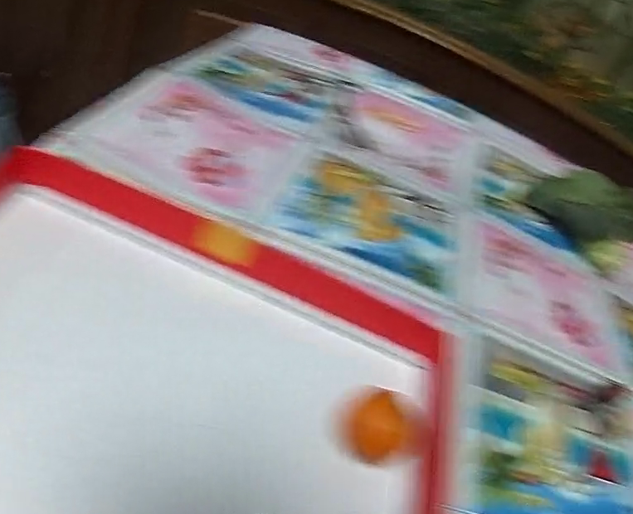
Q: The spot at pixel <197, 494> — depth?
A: 16.1 cm.
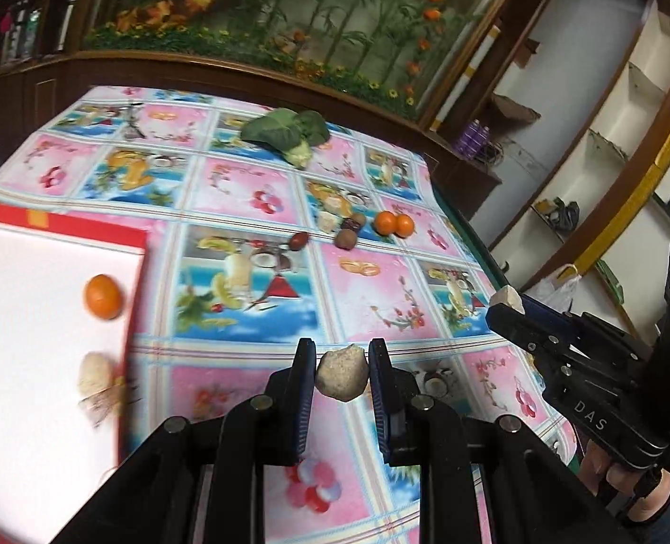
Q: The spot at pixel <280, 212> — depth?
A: 32.0 cm.
